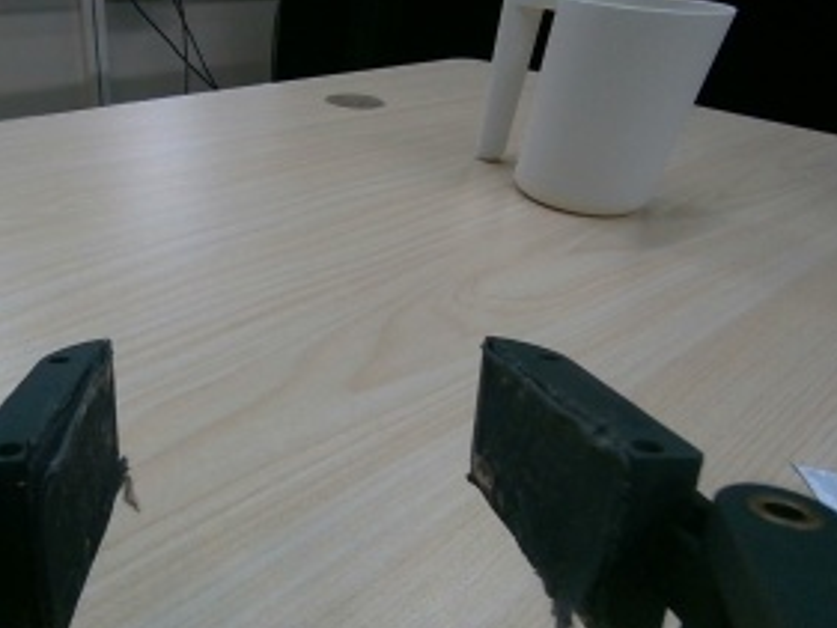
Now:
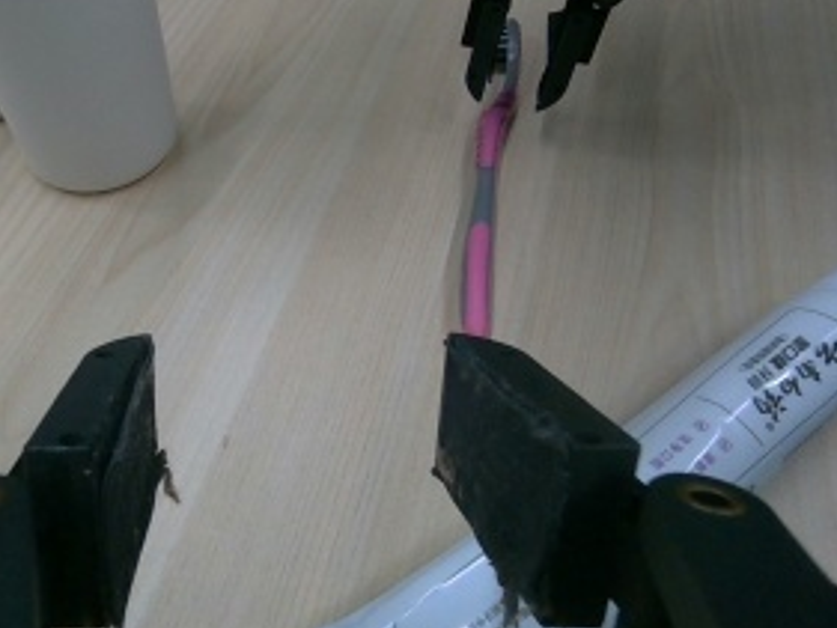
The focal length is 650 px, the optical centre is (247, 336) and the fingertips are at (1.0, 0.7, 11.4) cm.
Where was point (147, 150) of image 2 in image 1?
[625, 198]
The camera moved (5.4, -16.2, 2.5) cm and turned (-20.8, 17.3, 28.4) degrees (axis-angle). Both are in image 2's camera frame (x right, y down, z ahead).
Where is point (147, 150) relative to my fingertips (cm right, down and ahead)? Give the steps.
Same point in image 1: (625, 198)
Lens distortion: small
Without the rotation = (625, 198) rotated by (20.8, -17.3, -28.4) degrees = (272, -184)
Shift in y = -184 - 150 = -334 px
Pixels from centre = -184 - 336 = -520 px
Depth = (focal length * move down - pixels from centre * move ahead) / shift = (650 * (-16.2) - (-520) * 2.5) / (-334) = (-10530 - (-1300)) / (-334) = -9230 / (-334) = 27.6 cm
Right of the camera = (x - centre x) * depth / focal length = (147 - 247) * 27.6 / 650 = -4.2 cm
Down from the camera = (y - centre y) * depth / focal length = (150 - 336) * 27.6 / 650 = -7.9 cm
Offset = (right, down, depth) - fingertips = (-4.2, -7.9, 27.6) - (1.0, 0.7, 11.4) = (-5.2, -8.6, 16.2) cm
Between the fingers? no
